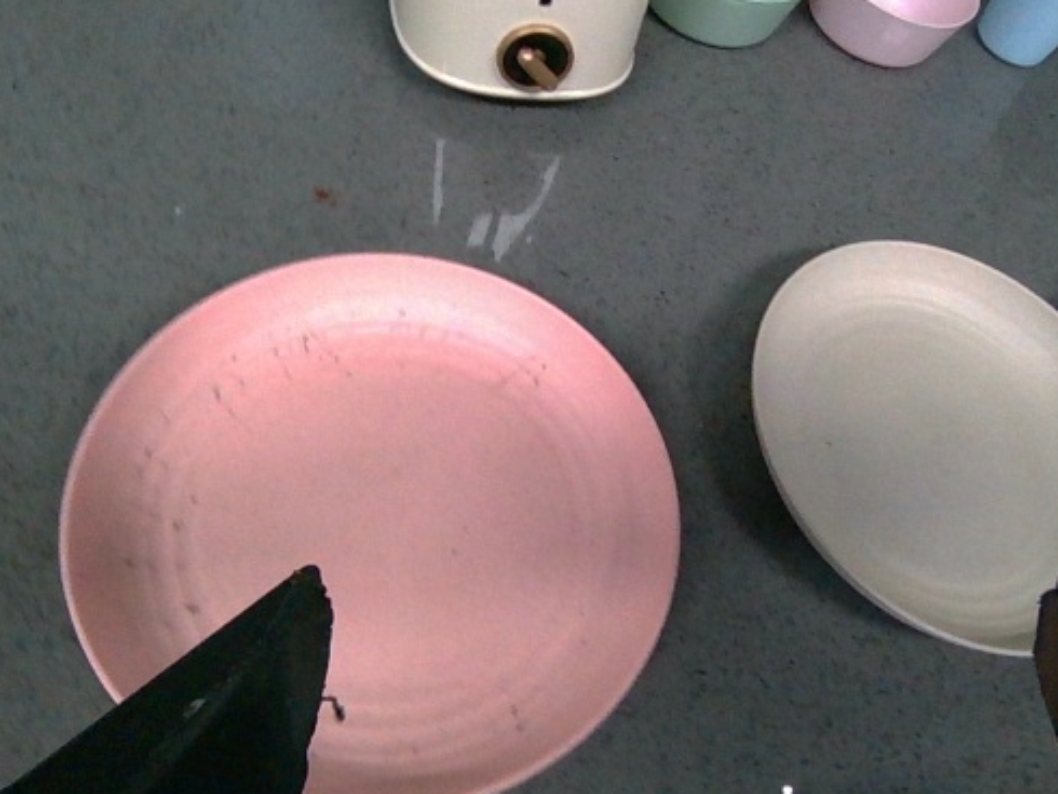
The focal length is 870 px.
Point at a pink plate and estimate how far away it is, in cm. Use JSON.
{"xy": [400, 423], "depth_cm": 36.6}
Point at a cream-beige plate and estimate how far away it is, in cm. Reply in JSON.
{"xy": [957, 449], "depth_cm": 42.7}
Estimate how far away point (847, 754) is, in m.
0.340
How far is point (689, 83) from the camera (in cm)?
52.7
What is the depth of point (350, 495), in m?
0.344
